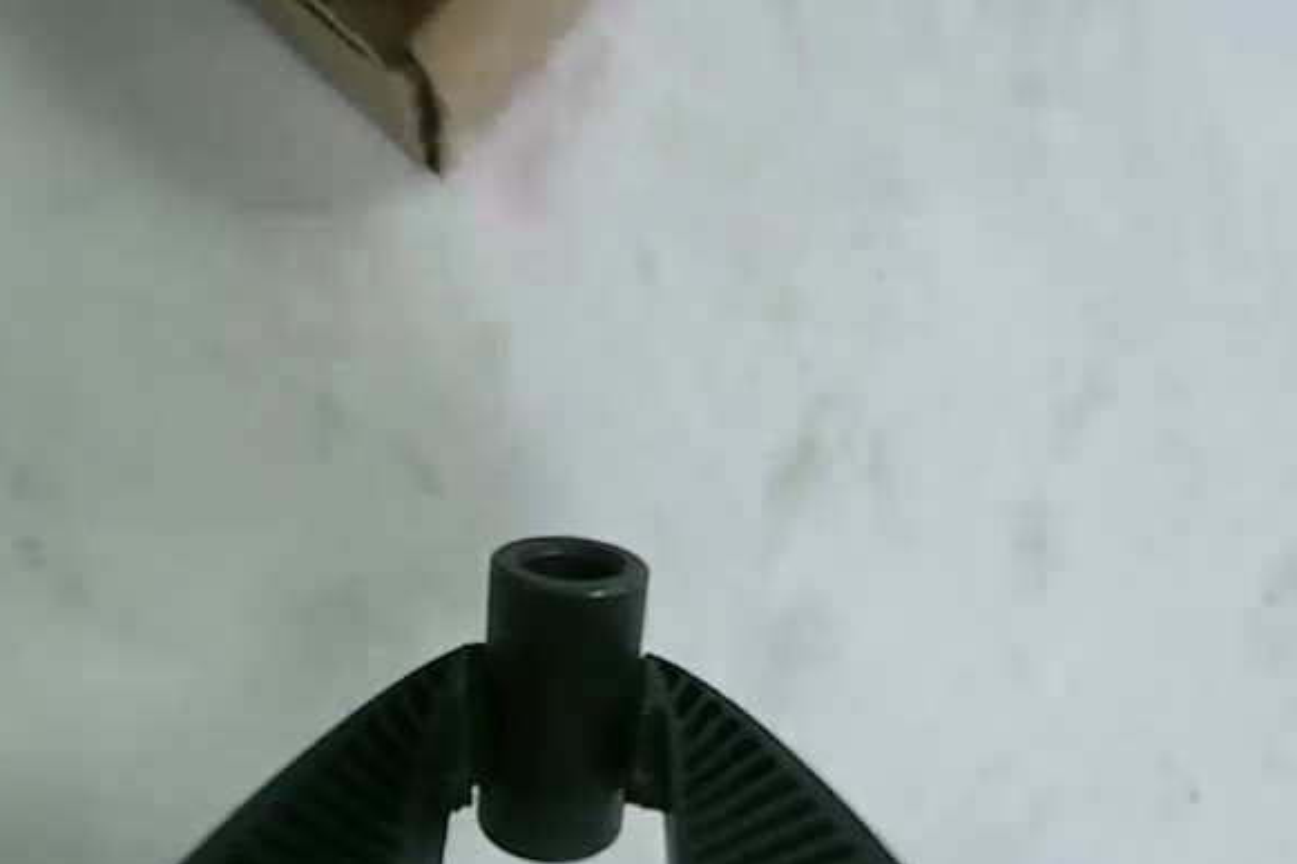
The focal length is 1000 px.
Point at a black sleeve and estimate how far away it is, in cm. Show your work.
Pixel: (563, 673)
Endpoints: (545, 863), (576, 538)
Apparent span = sqrt((576 - 545)^2 + (863 - 538)^2) = 326 px
Actual span ≈ 4.3 cm
Distance from the camera = focal length * actual span / apparent span = 1000 * 4.3 / 326 = 13.2 cm
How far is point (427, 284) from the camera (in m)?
0.176
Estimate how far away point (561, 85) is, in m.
0.176
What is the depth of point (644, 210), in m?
0.181
